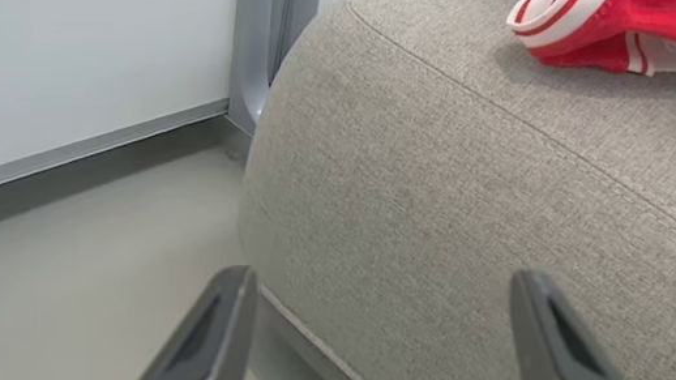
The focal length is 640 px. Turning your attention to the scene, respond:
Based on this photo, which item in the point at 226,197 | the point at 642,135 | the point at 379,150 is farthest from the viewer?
the point at 226,197

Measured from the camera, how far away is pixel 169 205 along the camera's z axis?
693mm

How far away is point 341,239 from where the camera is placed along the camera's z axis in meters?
0.39

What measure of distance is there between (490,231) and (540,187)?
33 mm

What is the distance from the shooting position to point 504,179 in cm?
32.1

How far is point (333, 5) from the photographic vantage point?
16.48 inches

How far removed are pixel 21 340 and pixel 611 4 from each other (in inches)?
19.58

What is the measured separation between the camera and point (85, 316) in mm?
559

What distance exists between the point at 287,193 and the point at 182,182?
0.34 meters

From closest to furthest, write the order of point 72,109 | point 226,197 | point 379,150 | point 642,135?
point 642,135
point 379,150
point 72,109
point 226,197

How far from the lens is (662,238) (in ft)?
0.93

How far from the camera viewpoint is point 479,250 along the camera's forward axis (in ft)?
1.07

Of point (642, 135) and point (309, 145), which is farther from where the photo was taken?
point (309, 145)

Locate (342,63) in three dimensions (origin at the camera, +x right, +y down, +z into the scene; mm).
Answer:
(4, -74, 385)

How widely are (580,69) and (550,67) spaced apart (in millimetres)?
16

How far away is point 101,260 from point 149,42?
21.2 centimetres

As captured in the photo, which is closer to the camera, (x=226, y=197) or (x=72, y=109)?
(x=72, y=109)

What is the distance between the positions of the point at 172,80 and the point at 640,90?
0.47m

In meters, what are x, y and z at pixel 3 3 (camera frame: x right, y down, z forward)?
(-0.252, -0.141, 0.503)

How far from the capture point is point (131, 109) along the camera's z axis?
65.2 centimetres

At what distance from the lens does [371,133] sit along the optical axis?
36.4cm

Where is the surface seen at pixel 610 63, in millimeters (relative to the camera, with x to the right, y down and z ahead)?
(143, -66, 335)

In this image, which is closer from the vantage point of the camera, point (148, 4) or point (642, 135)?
point (642, 135)
